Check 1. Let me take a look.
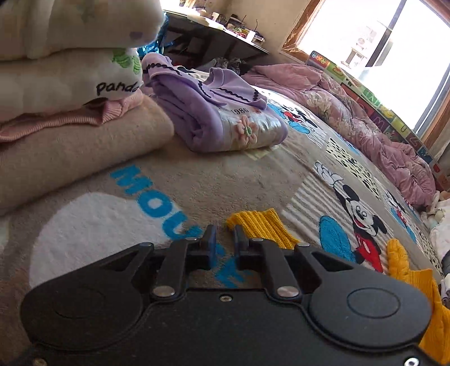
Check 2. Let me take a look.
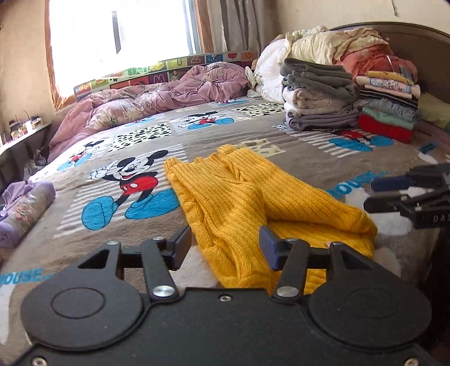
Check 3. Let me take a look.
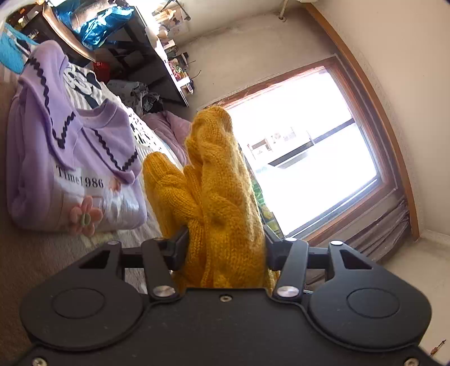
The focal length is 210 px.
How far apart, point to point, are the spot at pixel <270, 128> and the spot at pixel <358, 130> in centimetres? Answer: 99.7 centimeters.
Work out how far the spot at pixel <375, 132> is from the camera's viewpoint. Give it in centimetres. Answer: 174.5 centimeters.
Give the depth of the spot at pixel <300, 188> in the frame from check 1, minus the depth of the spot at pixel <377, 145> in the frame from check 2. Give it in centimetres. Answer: -12.1 centimeters.
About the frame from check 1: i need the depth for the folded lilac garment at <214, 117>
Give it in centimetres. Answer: 23.9 centimeters.
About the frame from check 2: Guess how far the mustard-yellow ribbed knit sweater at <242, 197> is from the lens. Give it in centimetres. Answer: 26.7 centimeters.
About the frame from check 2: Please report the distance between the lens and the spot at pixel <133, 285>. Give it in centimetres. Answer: 20.1 centimeters.
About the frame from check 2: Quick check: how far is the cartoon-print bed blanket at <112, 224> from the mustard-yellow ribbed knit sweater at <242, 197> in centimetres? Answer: 21.5 centimeters.
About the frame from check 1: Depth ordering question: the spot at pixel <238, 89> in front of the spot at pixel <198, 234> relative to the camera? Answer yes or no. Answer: No.
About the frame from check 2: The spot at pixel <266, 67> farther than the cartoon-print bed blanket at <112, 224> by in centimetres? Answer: 88.4 centimeters.
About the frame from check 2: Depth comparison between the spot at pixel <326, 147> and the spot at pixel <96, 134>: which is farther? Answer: The spot at pixel <96, 134>.
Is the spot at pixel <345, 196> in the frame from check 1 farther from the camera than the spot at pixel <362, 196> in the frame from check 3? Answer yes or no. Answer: No.
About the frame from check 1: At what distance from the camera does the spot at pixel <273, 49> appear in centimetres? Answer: 153.9 centimeters.
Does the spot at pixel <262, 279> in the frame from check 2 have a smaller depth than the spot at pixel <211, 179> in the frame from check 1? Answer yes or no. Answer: Yes.
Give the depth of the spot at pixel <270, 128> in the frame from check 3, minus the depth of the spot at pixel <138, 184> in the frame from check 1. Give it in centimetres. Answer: 164.4 centimeters.
